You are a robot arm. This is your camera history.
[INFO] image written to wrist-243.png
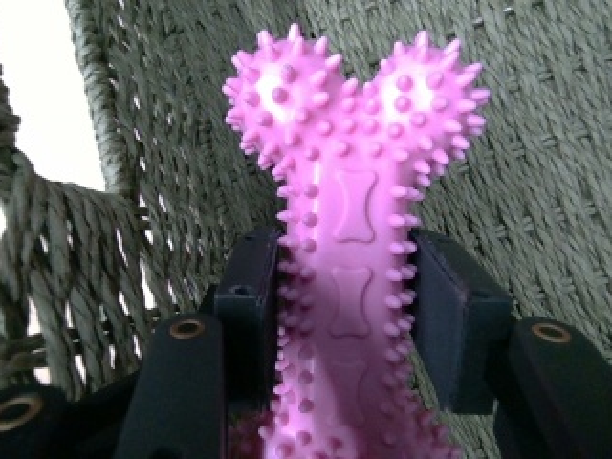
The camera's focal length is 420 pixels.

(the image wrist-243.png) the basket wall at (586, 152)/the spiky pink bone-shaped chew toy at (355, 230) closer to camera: the spiky pink bone-shaped chew toy
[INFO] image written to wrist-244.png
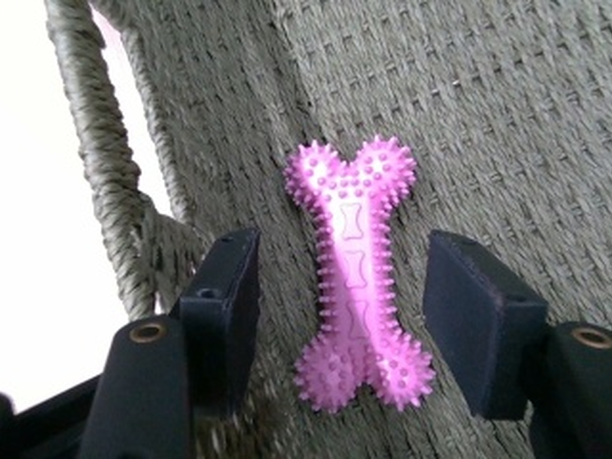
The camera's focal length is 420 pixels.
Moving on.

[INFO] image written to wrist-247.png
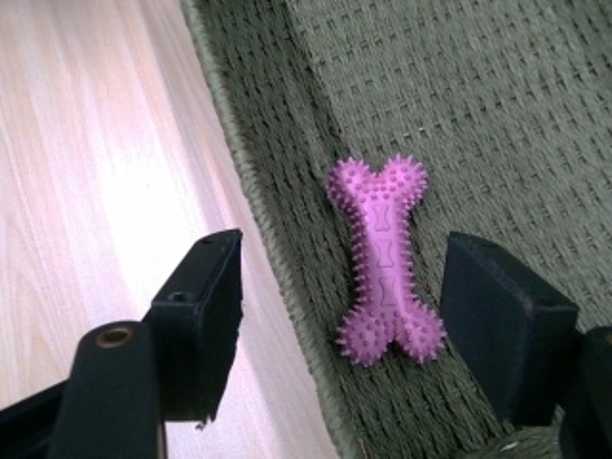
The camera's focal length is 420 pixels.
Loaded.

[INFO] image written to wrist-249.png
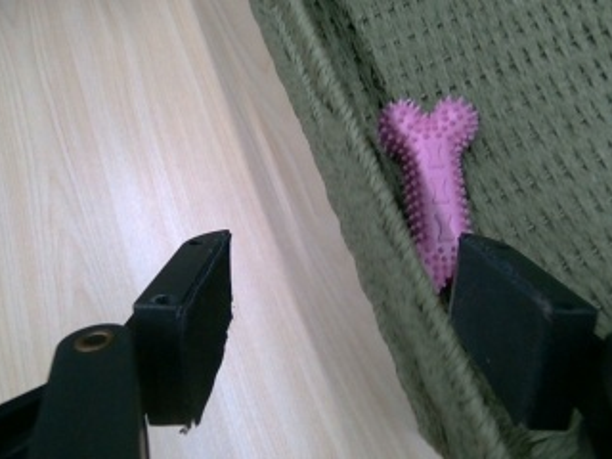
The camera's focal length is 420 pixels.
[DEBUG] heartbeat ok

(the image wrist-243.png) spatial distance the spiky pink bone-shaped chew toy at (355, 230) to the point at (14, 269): 5.9 cm
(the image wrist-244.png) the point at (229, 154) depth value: 21.7 cm
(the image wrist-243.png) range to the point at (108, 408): 6.2 cm
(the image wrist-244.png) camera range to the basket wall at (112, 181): 9.9 cm
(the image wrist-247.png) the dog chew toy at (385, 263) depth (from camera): 22.6 cm
